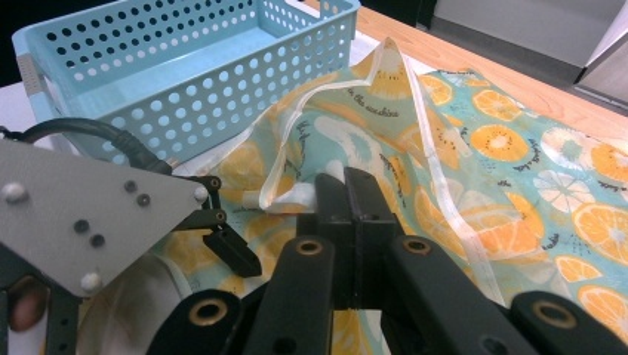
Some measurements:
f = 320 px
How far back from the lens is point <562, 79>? 1413 mm.
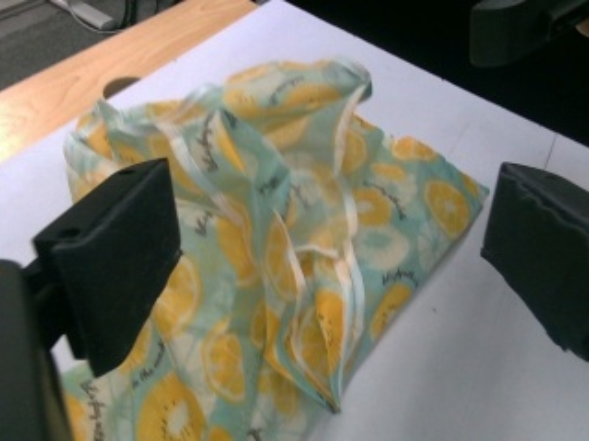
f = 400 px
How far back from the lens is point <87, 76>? 427 mm.
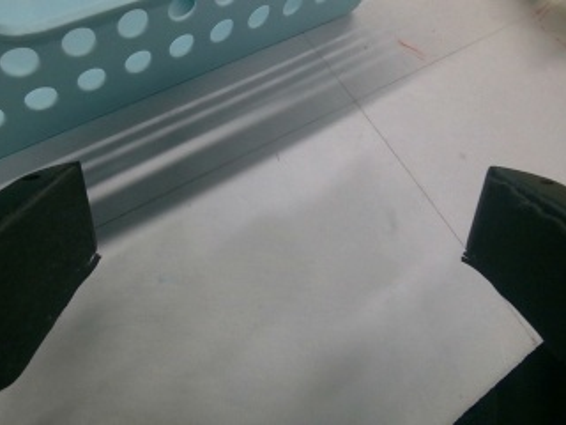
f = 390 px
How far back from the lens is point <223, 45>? 135 mm.
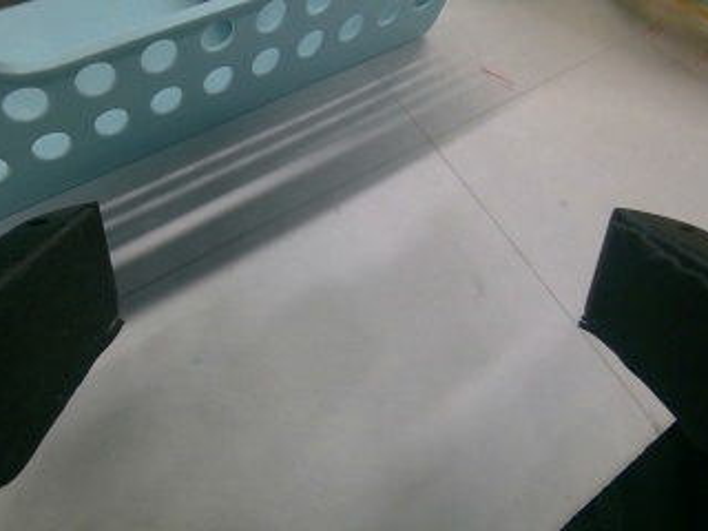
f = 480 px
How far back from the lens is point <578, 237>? 159 mm.
